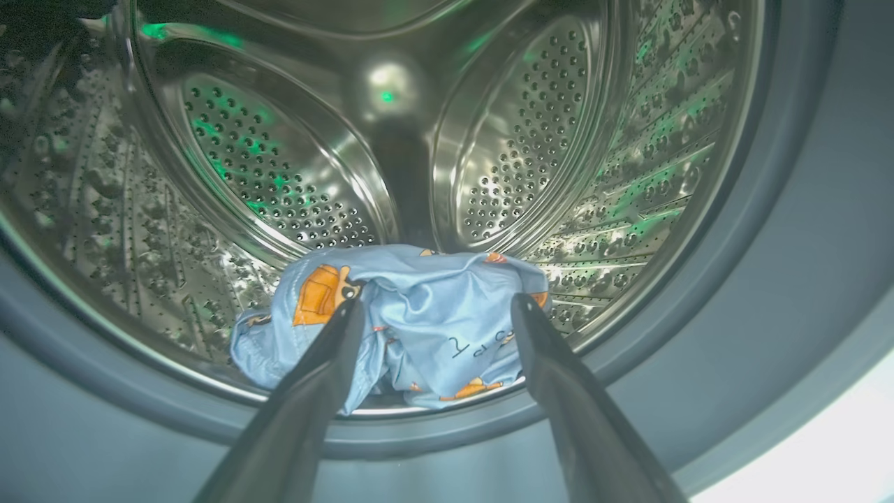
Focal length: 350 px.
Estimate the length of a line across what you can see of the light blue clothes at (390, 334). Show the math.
Physical size ≈ 8.3 cm
Edge pixels: (384, 245), (395, 390)
Size in the image = √((395 − 384)² + (390 − 245)²) = 145 px
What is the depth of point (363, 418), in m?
0.20
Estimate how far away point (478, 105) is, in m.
0.39
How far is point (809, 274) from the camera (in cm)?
10.3
